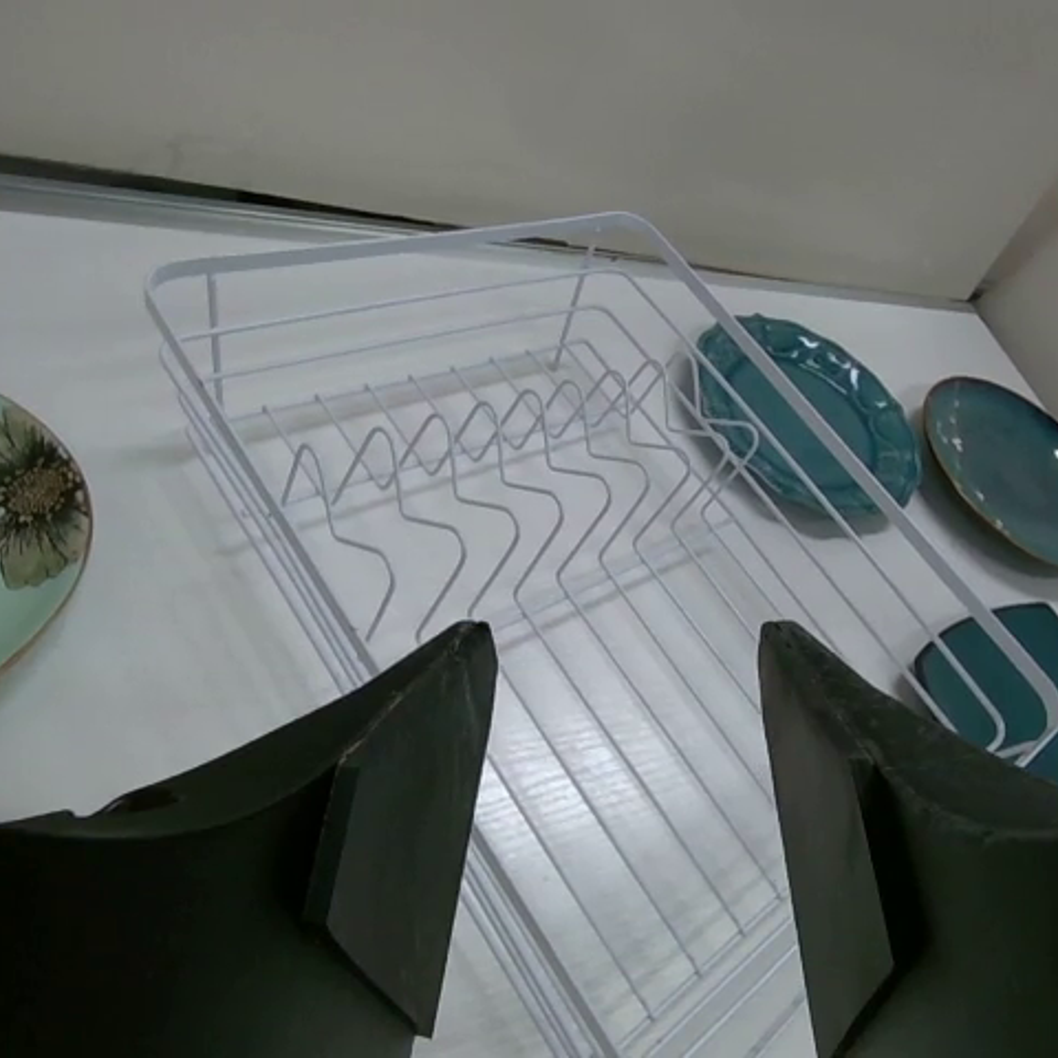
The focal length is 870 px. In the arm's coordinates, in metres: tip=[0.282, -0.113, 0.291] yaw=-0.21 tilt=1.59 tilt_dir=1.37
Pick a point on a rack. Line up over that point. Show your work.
Rack: pixel (477, 439)
Going straight down, the gripper lands at: (374, 995)
Gap right in the picture ≈ 0.000 m
Gap up in the picture ≈ 0.319 m
Picture right, in the arm's axes = (cos(yaw), sin(yaw)) = (cos(-0.21), sin(-0.21)) = (0.978, -0.208)
Picture up, in the arm's axes = (-sin(yaw), cos(yaw)) = (0.208, 0.978)
Move = gap right × picture right + gap up × picture up = 0.000 × (0.978, -0.208) + 0.319 × (0.208, 0.978) = (0.066, 0.312) m
Target = tip + move = (0.282, -0.113) + (0.066, 0.312) = (0.348, 0.199) m
Length of the move = √(0.066² + 0.312²) = 0.319 m
Lined up to begin with (within 0.02 m)? 0.319 ≥ 0.02, so no
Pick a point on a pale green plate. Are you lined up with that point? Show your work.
Pale green plate: pixel (16, 490)
Going straight down, the gripper lands at: (374, 995)
Gap right in the picture ≈ -0.204 m
Gap up in the picture ≈ 0.188 m
Picture right, in the arm's axes = (cos(yaw), sin(yaw)) = (cos(-0.21), sin(-0.21)) = (0.978, -0.208)
Picture up, in the arm's axes = (-sin(yaw), cos(yaw)) = (0.208, 0.978)
Move = gap right × picture right + gap up × picture up = -0.204 × (0.978, -0.208) + 0.188 × (0.208, 0.978) = (-0.160, 0.226) m
Target = tip + move = (0.282, -0.113) + (-0.160, 0.226) = (0.122, 0.113) m
Length of the move = √((-0.160)² + 0.226²) = 0.277 m
Lined up (within 0.02 m)? 0.277 ≥ 0.02, so no
